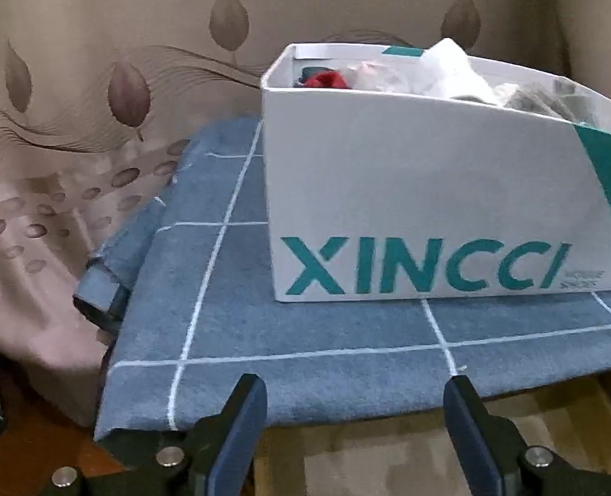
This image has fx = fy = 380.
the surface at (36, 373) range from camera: 49.9cm.
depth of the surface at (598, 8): 24.4cm.
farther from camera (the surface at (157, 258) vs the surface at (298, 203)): The surface at (157, 258).
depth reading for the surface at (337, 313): 20.0cm.
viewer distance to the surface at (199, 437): 8.4cm.
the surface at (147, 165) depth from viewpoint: 49.1cm.
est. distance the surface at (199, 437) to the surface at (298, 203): 11.4cm.
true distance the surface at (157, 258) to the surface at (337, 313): 13.0cm.
